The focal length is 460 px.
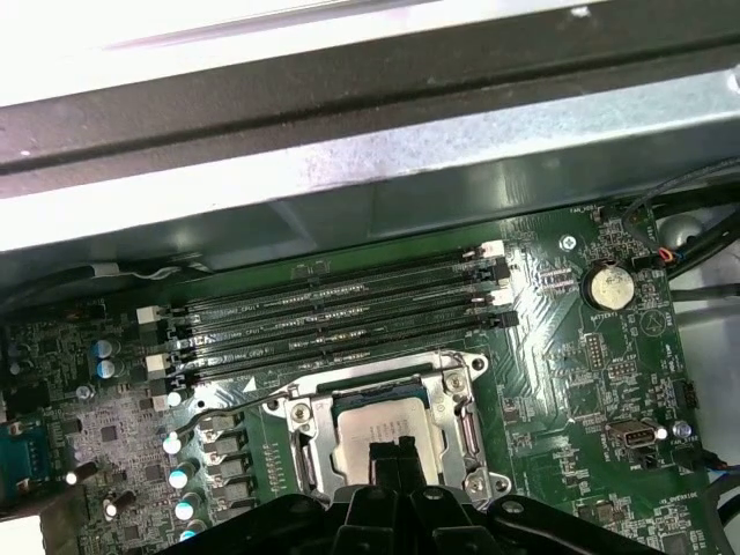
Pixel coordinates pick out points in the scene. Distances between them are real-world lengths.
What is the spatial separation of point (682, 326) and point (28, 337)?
31.1 centimetres

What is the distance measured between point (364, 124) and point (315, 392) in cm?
16.1

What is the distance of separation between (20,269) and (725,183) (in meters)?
0.303

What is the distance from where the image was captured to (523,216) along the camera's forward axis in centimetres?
20.7

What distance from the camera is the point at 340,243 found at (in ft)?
0.635

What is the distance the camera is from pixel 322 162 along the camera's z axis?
60 millimetres

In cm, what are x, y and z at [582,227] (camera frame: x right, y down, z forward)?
(10.0, -2.6, 21.2)

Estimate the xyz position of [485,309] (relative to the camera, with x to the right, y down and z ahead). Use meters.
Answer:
(0.052, 0.012, 0.205)

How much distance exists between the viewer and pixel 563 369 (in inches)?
8.25

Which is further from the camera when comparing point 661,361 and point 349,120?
point 661,361

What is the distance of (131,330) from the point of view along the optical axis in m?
0.206

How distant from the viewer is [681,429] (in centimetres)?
20.7

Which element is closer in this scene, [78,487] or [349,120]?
[349,120]

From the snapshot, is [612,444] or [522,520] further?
[612,444]

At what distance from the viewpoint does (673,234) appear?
0.228m

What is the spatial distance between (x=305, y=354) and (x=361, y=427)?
4.0 centimetres

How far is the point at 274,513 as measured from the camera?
0.101 metres
